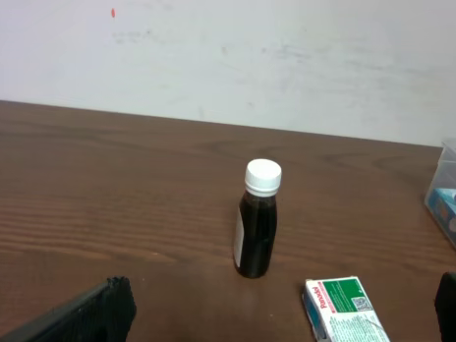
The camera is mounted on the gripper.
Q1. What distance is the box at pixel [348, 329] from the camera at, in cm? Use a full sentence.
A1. The camera is separated from the box at pixel [348, 329] by 24.2 cm.

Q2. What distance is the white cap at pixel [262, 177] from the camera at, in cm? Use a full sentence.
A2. The camera is separated from the white cap at pixel [262, 177] by 25.9 cm.

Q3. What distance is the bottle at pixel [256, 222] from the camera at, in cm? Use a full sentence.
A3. The camera is separated from the bottle at pixel [256, 222] by 27.7 cm.

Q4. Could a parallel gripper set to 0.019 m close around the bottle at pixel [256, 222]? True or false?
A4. False

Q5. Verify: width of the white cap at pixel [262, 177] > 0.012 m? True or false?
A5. True

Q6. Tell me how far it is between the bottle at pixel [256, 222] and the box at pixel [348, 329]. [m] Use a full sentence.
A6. The segment joining the bottle at pixel [256, 222] and the box at pixel [348, 329] has a length of 0.111 m.

